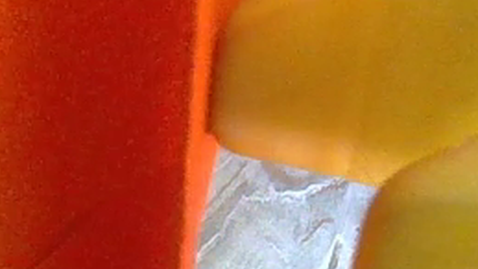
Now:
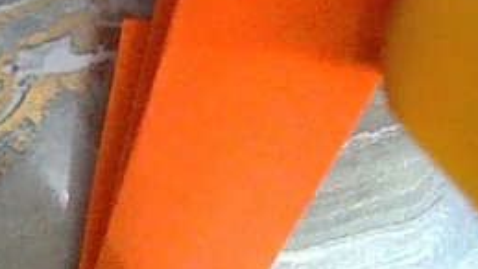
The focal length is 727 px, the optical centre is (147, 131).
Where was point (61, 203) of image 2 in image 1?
out of view
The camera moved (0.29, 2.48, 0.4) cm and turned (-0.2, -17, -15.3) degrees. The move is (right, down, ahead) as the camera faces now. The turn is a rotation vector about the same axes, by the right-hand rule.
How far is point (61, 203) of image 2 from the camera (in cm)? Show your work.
Match in image 1: out of view, so can't triangulate
Depth by eye ≈ 7.7 cm
